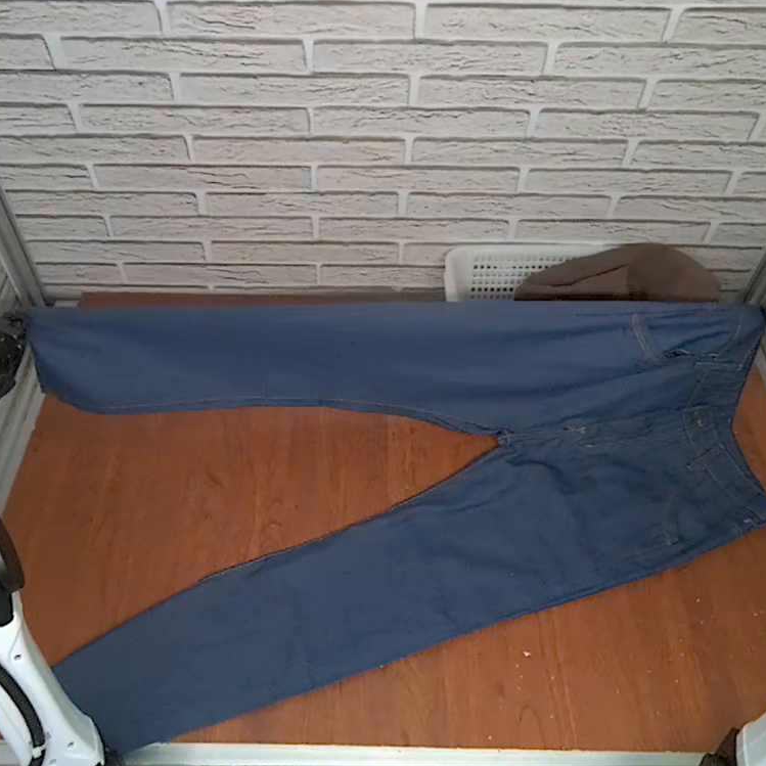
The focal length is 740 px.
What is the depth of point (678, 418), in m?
1.032
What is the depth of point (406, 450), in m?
1.072
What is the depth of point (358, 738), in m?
0.823
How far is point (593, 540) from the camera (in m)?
0.963
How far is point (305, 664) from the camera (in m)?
0.866
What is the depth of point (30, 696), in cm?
59.4
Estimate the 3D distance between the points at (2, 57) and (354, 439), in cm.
68.4
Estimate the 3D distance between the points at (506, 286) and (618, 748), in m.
0.700
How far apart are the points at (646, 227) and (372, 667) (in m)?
0.793
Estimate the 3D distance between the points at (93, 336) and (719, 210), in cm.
94.2
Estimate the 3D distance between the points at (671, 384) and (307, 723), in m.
0.632
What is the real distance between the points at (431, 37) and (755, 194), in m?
0.566
